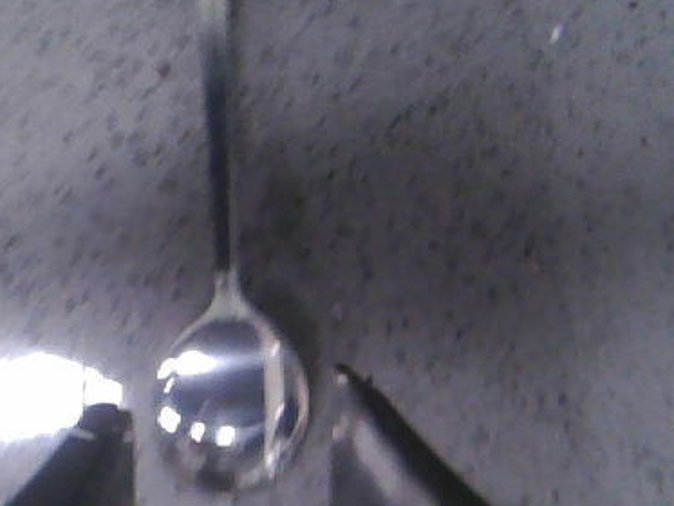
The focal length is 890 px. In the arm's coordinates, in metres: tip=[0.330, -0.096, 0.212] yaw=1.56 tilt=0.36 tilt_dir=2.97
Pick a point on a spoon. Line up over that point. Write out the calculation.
Spoon: at (232, 376)
Spot straight below the gripper: (215, 351)
Offset right in the picture ≈ 0.004 m
Offset up in the picture ≈ -0.006 m
Picture right, in the arm's axes = (cos(yaw), sin(yaw)) = (cos(1.56), sin(1.56)) = (0.011, 1.000)
Picture up, in the arm's axes = (-sin(yaw), cos(yaw)) = (-1.000, 0.011)
Move = offset right × picture right + offset up × picture up = 0.004 × (0.011, 1.000) + (-0.006) × (-1.000, 0.011) = (0.006, 0.004) m
Goal = tip + move = (0.330, -0.096) + (0.006, 0.004) = (0.336, -0.092) m
Distance to move = √(0.006² + 0.004²) = 0.007 m
Lined up already (within 0.02 m)? 0.007 < 0.02, so yes
